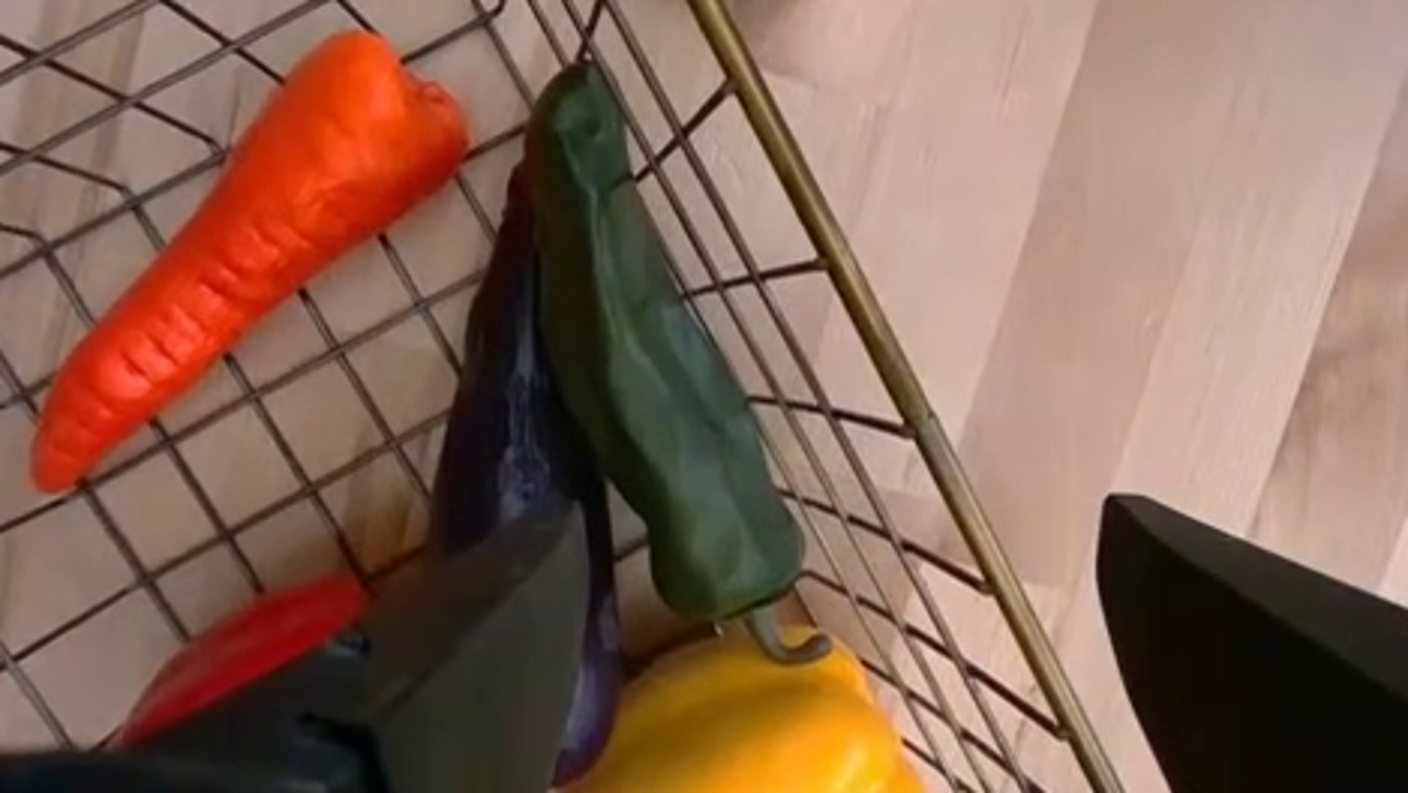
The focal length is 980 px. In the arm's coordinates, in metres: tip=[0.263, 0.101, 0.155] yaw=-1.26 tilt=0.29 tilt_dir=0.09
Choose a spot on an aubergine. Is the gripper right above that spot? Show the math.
Aubergine: pixel (517, 455)
Spot straight below the gripper: (766, 428)
Error right in the image ≈ -0.053 m
Error up in the image ≈ -0.005 m
Image right, in the arm's axes = (cos(yaw), sin(yaw)) = (cos(-1.26), sin(-1.26)) = (0.306, -0.952)
Image up, in the arm's axes = (-sin(yaw), cos(yaw)) = (0.952, 0.306)
Move = error right × image right + error up × image up = -0.053 × (0.306, -0.952) + (-0.005) × (0.952, 0.306) = (-0.021, 0.049) m
Target = tip + move = (0.263, 0.101) + (-0.021, 0.049) = (0.242, 0.150) m
Distance to move = √((-0.021)² + 0.049²) = 0.053 m
Lined up (within 0.02 m)? 0.053 ≥ 0.02, so no
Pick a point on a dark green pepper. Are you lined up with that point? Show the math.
Dark green pepper: pixel (658, 401)
Spot straight below the gripper: (766, 428)
Error right in the image ≈ -0.023 m
Error up in the image ≈ 0.006 m
Image right, in the arm's axes = (cos(yaw), sin(yaw)) = (cos(-1.26), sin(-1.26)) = (0.306, -0.952)
Image up, in the arm's axes = (-sin(yaw), cos(yaw)) = (0.952, 0.306)
Move = error right × image right + error up × image up = -0.023 × (0.306, -0.952) + 0.006 × (0.952, 0.306) = (-0.001, 0.024) m
Target = tip + move = (0.263, 0.101) + (-0.001, 0.024) = (0.262, 0.125) m
Distance to move = √((-0.001)² + 0.024²) = 0.024 m
Lined up (within 0.02 m)? 0.024 ≥ 0.02, so no
